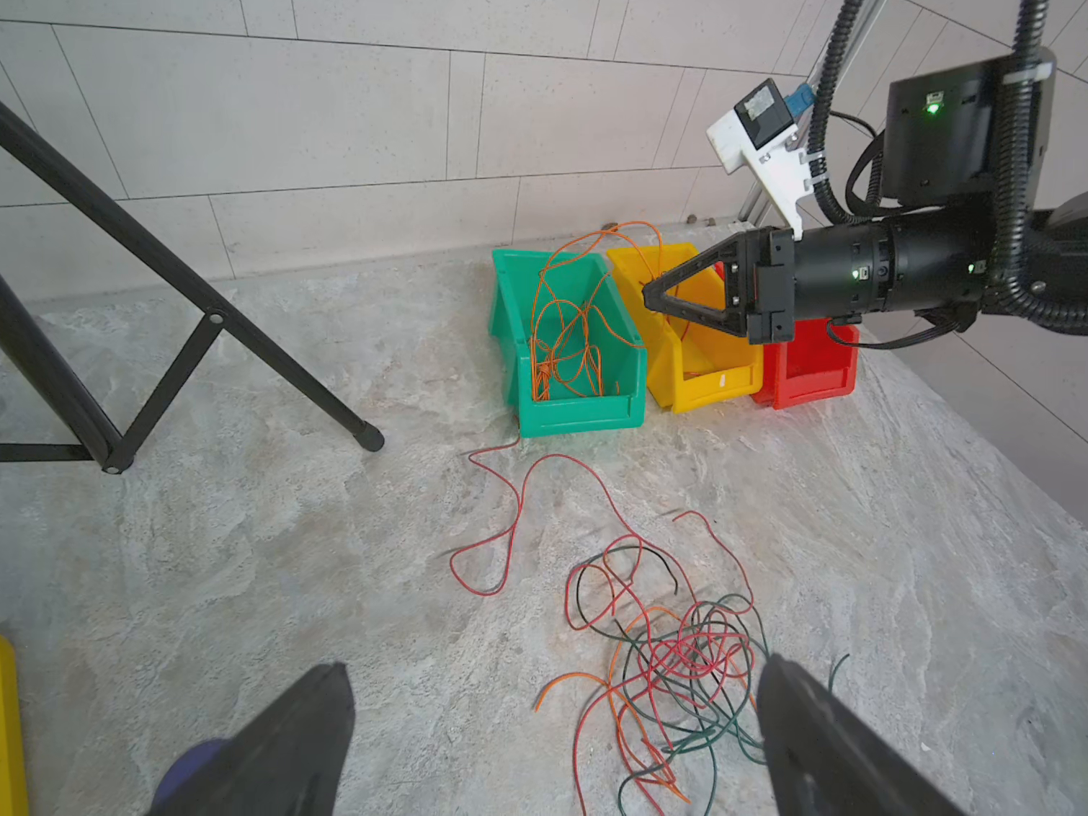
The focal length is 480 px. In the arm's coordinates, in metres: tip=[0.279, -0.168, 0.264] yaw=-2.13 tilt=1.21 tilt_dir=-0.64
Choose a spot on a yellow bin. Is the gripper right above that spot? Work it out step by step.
Yellow bin: pixel (705, 381)
Where the gripper would land: (465, 806)
Error right in the picture ≈ 0.193 m
Error up in the picture ≈ 0.313 m
Picture right, in the arm's axes = (cos(yaw), sin(yaw)) = (cos(-2.13), sin(-2.13)) = (-0.531, -0.848)
Picture up, in the arm's axes = (-sin(yaw), cos(yaw)) = (0.848, -0.531)
Move = error right * picture right + error up * picture up = 0.193 * (-0.531, -0.848) + 0.313 * (0.848, -0.531) = (0.163, -0.330) m
New position = tip + move = (0.279, -0.168) + (0.163, -0.330) = (0.442, -0.498) m
Distance to move = sqrt(0.163^2 + (-0.330)^2) = 0.368 m
Lined up (within 0.02 m)? 0.368 >= 0.02, so no
